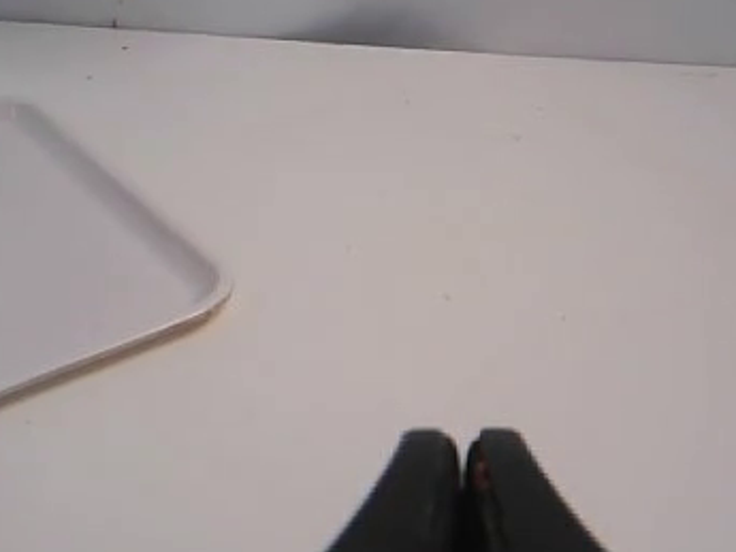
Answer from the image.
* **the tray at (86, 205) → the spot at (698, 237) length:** 30 cm
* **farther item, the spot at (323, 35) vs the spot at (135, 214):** the spot at (323, 35)
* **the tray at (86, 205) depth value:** 53 cm
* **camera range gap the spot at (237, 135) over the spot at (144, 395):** 19 cm
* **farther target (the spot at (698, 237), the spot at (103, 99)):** the spot at (103, 99)
